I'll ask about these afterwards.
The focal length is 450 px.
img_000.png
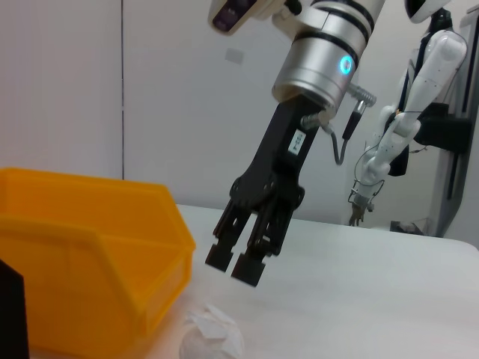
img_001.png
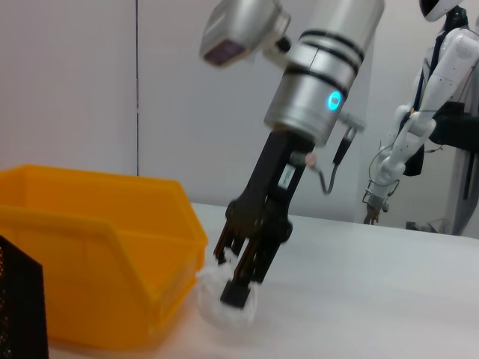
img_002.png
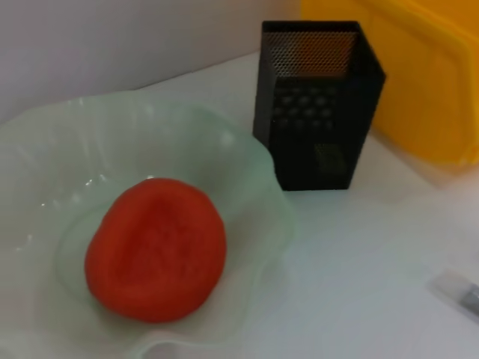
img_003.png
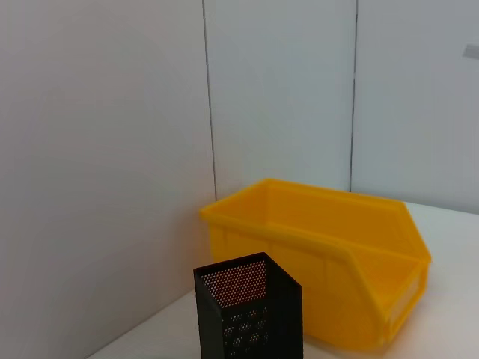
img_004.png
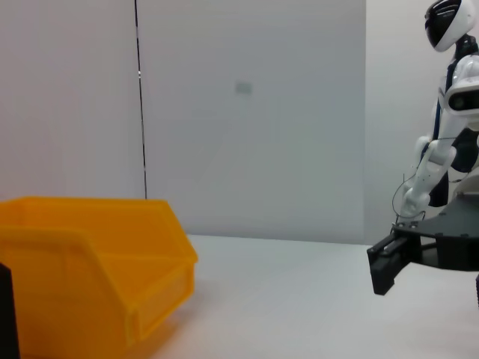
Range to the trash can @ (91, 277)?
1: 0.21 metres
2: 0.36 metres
2
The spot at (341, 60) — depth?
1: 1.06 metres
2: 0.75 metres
2
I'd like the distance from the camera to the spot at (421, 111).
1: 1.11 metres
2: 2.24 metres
2
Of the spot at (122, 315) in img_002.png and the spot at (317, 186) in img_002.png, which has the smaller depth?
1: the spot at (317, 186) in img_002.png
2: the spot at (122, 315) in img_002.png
2
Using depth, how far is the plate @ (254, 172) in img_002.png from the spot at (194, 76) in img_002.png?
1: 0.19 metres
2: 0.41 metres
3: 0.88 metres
1
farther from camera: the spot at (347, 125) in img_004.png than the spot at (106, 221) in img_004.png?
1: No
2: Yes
2
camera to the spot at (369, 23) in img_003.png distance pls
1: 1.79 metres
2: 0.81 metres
2
